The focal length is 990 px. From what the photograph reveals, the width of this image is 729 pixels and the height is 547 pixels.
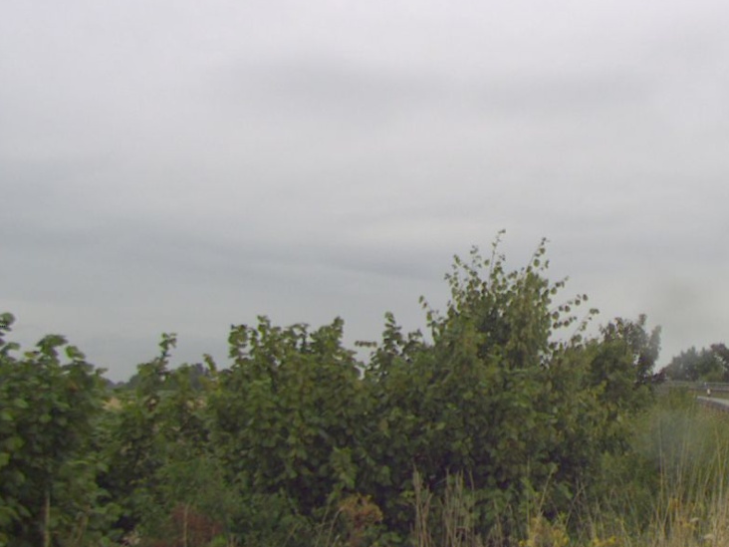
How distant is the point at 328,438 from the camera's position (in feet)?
27.3

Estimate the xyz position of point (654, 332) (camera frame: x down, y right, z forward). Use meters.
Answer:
(2.77, 14.49, 47.98)

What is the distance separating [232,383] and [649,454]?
5.75 meters

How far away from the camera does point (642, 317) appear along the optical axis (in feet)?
159

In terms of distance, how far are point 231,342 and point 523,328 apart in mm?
2846

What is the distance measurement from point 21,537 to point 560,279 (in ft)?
19.2

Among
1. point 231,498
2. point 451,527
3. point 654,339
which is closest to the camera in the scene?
point 231,498

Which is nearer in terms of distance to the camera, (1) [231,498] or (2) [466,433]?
(1) [231,498]

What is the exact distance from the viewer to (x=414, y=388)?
854cm

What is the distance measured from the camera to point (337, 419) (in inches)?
323

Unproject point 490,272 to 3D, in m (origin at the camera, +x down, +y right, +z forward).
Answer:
(-0.01, 1.35, 10.42)

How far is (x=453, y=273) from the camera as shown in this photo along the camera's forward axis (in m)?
10.1

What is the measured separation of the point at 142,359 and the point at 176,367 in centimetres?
32

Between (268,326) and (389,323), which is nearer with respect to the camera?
(268,326)

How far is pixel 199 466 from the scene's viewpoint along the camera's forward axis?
7.74 meters

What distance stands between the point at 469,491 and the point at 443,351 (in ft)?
6.20

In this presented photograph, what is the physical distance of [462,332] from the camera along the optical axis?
334 inches

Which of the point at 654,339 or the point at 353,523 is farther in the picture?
the point at 654,339

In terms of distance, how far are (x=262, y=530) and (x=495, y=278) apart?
398 centimetres

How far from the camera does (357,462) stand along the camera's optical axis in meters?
8.33

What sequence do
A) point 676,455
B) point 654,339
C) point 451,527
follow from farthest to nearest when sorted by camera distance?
point 654,339 → point 676,455 → point 451,527

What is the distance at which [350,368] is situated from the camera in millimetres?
9705

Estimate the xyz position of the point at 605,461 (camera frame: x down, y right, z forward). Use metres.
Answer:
(2.02, 2.70, 10.72)
